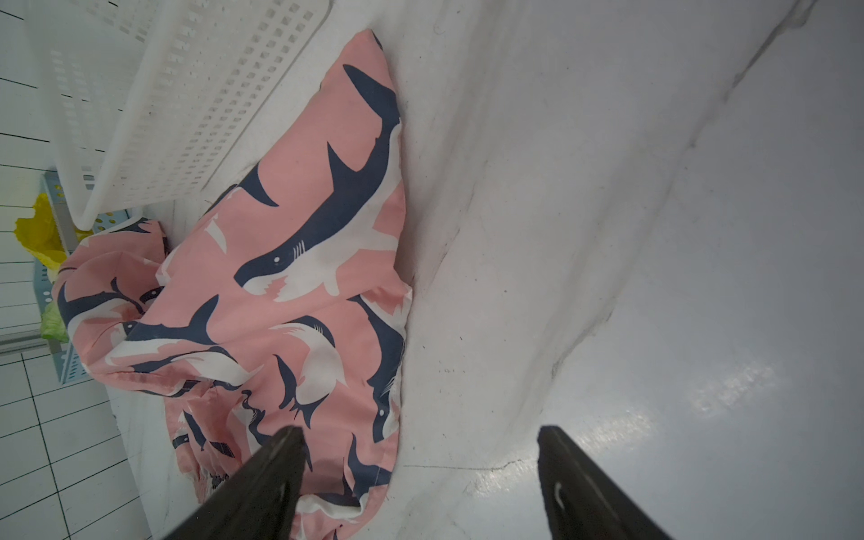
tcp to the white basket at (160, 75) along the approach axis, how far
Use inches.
The white basket at (160, 75): 6.8 inches.
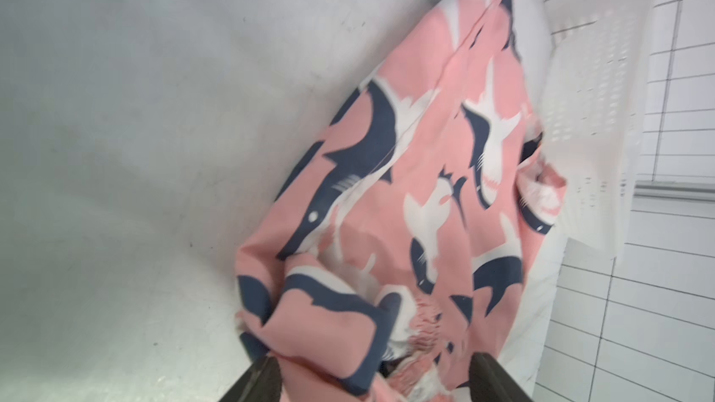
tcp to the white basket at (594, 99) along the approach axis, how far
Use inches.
The white basket at (594, 99): 11.3 inches.
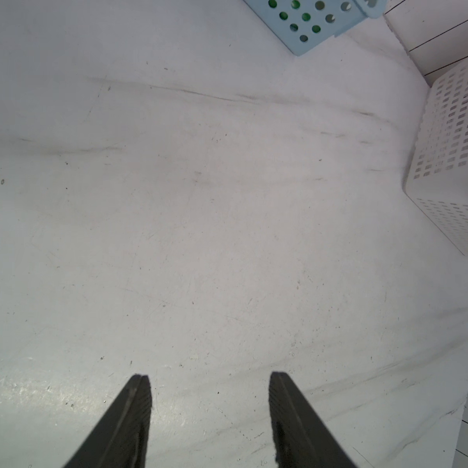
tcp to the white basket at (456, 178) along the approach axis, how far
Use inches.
The white basket at (456, 178): 9.8 inches.
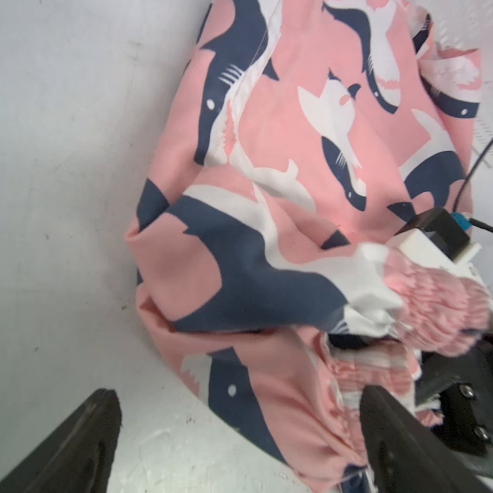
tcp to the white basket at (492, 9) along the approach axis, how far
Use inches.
The white basket at (492, 9): 10.6 inches.
